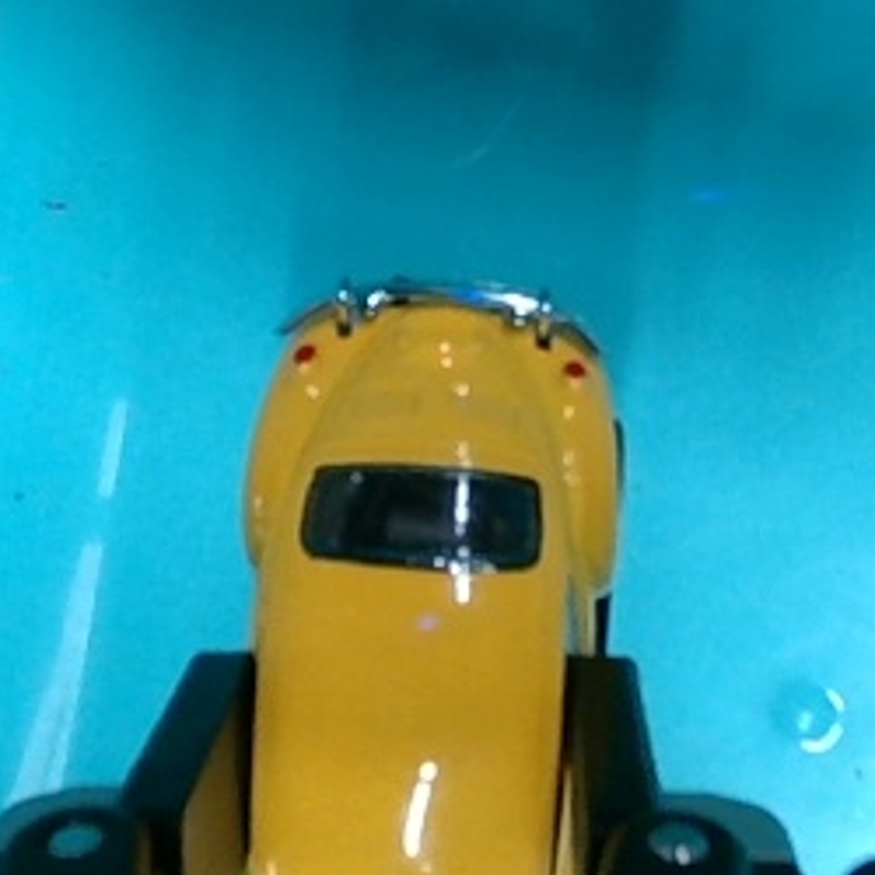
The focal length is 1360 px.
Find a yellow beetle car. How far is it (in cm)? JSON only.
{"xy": [442, 446], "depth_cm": 15.4}
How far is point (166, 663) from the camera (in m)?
0.22
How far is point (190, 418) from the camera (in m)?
0.22
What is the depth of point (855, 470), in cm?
20.2
